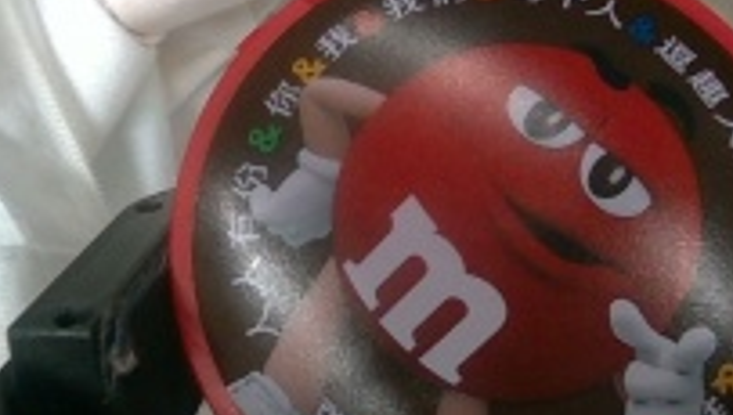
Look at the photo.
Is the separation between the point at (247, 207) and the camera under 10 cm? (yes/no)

yes

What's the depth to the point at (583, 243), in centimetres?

7.7 cm

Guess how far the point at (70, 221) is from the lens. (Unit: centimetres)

14.1 cm

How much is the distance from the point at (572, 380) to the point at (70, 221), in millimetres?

99 mm

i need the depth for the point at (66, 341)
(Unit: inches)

2.7 in

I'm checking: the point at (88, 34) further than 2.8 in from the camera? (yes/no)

yes

